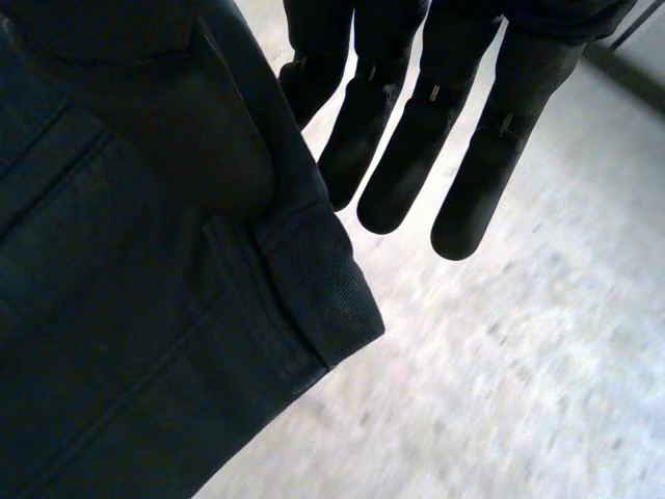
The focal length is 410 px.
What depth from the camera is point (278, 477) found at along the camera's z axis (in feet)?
1.552
